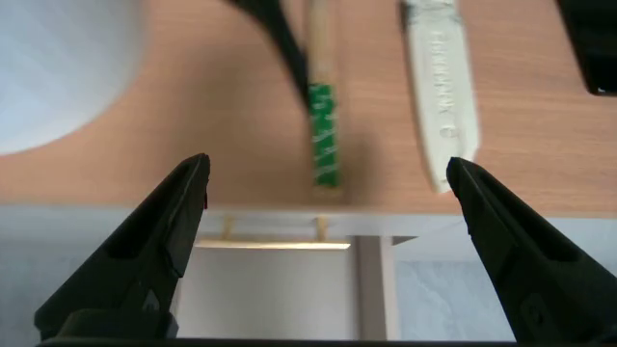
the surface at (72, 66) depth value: 18 cm
